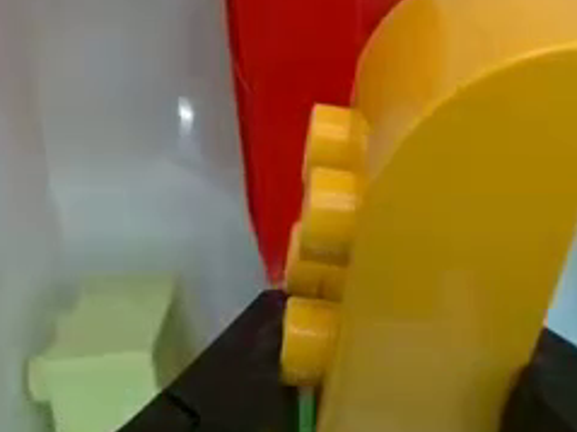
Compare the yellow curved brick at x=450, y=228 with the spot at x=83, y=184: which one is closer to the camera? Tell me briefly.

It's the yellow curved brick at x=450, y=228.

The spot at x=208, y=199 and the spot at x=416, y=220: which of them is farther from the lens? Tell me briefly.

The spot at x=208, y=199 sits farther back.

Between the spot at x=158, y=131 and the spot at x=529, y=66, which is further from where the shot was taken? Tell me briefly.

The spot at x=158, y=131 is more distant.

